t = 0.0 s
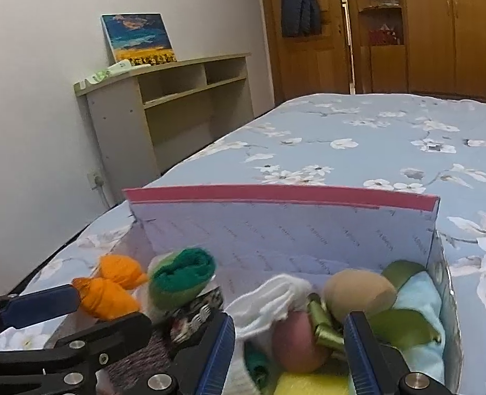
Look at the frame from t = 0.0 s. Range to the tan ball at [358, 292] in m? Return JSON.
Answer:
{"value_m": 0.180}
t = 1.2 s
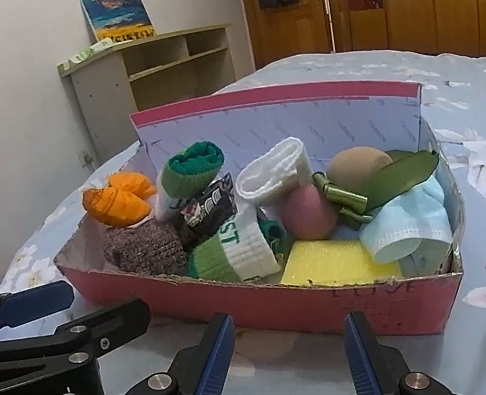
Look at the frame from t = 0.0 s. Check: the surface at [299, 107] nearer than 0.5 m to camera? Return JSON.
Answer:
{"value": false}
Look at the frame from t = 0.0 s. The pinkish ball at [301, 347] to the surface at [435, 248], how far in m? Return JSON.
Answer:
{"value_m": 0.121}
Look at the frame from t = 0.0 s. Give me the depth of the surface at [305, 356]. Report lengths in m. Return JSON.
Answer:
{"value_m": 0.172}
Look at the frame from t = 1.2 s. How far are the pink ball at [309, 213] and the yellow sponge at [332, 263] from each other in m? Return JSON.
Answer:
{"value_m": 0.038}
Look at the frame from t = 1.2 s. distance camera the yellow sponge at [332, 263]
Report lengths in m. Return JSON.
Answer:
{"value_m": 0.177}
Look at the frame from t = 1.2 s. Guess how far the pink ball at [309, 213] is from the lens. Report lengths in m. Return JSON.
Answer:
{"value_m": 0.200}
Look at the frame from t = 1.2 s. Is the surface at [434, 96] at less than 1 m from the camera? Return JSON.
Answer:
{"value": true}
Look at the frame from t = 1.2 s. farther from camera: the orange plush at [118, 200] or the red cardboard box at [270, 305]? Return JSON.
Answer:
{"value": "orange plush"}
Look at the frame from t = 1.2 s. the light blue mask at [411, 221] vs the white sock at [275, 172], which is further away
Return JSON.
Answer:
{"value": "white sock"}
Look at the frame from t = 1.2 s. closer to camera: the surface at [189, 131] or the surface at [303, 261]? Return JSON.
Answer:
{"value": "surface at [303, 261]"}
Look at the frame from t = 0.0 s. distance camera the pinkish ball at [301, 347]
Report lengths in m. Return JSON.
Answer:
{"value_m": 0.173}
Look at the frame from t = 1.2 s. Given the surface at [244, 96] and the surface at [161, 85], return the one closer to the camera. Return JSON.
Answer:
{"value": "surface at [244, 96]"}
